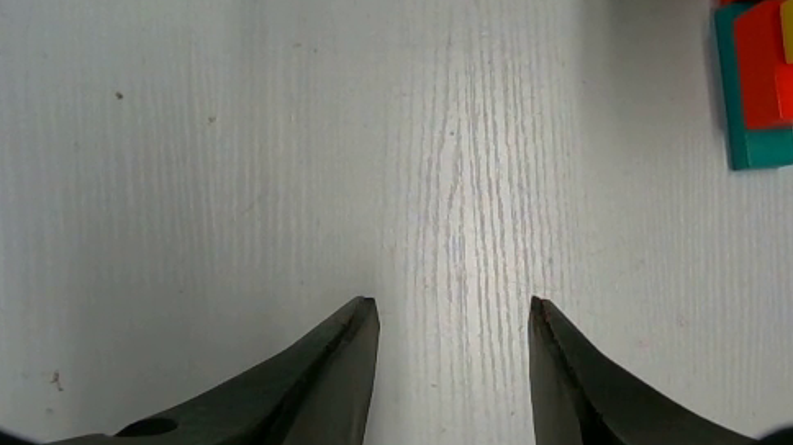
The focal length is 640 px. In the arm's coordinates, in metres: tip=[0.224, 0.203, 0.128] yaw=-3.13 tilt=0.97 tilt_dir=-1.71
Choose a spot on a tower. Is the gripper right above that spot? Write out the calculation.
Tower: at (782, 23)
Going straight down, the gripper lands at: (402, 302)
Error right in the image ≈ 0.148 m
Error up in the image ≈ 0.115 m
Image right, in the arm's axes = (cos(yaw), sin(yaw)) = (cos(-3.13), sin(-3.13)) = (-1.000, -0.012)
Image up, in the arm's axes = (-sin(yaw), cos(yaw)) = (0.012, -1.000)
Move = error right · image right + error up · image up = 0.148 · (-1.000, -0.012) + 0.115 · (0.012, -1.000) = (-0.147, -0.117) m
New position = tip + move = (0.224, 0.203) + (-0.147, -0.117) = (0.077, 0.086) m
Length of the move = √((-0.147)² + (-0.117)²) = 0.188 m
Lined up (within 0.02 m)? 0.188 ≥ 0.02, so no
